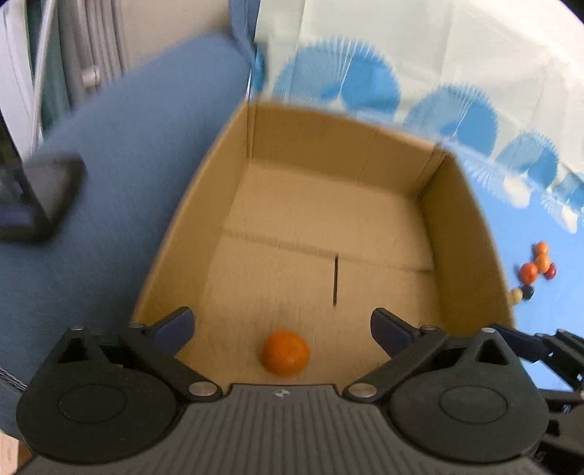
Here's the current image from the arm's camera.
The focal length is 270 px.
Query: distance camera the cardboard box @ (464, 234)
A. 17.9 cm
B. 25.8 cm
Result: B
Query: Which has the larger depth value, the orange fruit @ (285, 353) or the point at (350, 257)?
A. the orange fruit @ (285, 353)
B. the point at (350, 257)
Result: B
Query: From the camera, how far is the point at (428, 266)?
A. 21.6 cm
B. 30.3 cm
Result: B
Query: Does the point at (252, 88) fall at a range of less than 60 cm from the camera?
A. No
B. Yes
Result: B
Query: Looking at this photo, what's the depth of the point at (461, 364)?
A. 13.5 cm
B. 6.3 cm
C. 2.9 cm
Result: B
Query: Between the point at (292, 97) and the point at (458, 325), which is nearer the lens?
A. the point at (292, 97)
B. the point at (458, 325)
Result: B
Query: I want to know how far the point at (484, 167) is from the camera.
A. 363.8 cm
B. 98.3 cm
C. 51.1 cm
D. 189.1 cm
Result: C
